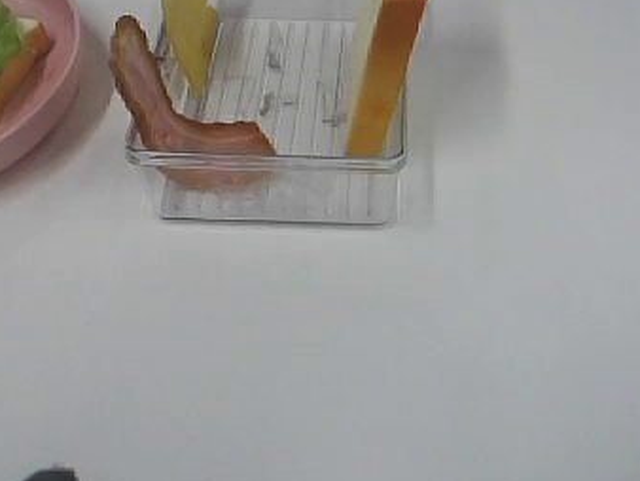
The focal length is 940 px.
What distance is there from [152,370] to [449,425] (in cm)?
13.2

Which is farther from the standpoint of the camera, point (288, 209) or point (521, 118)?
point (521, 118)

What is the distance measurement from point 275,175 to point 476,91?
0.482ft

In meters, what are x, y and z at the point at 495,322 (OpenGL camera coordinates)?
(0.080, -0.037, -0.426)

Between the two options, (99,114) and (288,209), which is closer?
(288,209)

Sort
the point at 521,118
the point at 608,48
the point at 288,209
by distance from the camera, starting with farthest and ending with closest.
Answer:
the point at 608,48, the point at 521,118, the point at 288,209

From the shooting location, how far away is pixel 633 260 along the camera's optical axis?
0.448 metres

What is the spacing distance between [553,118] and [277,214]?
0.542ft

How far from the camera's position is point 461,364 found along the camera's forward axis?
411 millimetres

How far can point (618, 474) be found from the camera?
37.2 cm

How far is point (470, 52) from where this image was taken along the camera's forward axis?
559mm

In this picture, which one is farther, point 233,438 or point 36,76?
point 36,76

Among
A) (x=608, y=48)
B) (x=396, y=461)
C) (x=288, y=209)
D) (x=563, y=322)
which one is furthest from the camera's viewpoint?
(x=608, y=48)

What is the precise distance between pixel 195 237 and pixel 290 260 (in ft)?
0.164

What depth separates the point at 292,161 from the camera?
445 mm

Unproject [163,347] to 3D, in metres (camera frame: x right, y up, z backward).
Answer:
(-0.070, -0.048, -0.424)

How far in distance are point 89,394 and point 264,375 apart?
0.075 meters

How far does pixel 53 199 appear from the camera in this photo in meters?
0.490

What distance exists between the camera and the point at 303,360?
1.365ft

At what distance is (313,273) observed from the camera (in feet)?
1.478

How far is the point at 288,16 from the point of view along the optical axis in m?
0.590

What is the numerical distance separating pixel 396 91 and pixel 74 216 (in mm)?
172

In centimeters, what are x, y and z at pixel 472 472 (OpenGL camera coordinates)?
(6.1, -9.3, -37.6)
